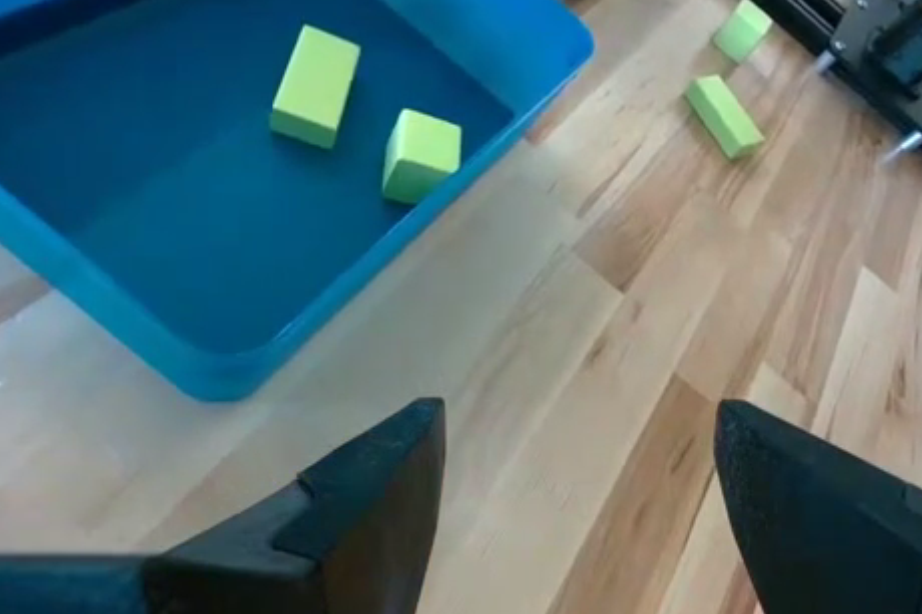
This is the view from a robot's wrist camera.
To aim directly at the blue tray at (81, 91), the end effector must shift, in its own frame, up.
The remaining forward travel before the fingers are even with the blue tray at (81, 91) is 19 cm.
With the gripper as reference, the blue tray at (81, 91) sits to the left.
